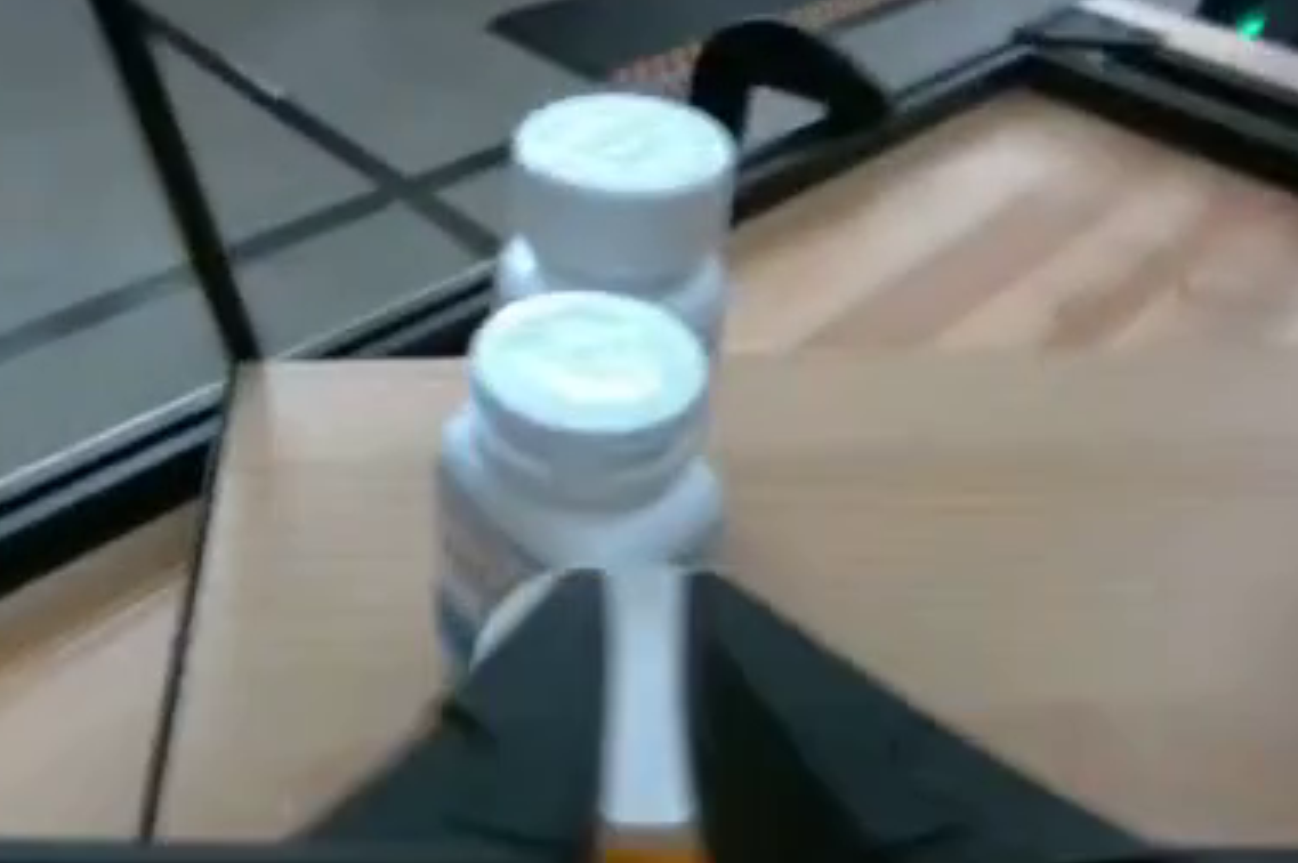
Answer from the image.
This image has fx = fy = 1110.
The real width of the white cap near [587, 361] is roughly 0.039 metres.
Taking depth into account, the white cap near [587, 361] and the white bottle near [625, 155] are 0.054 metres apart.
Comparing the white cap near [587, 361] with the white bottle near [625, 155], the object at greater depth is the white bottle.
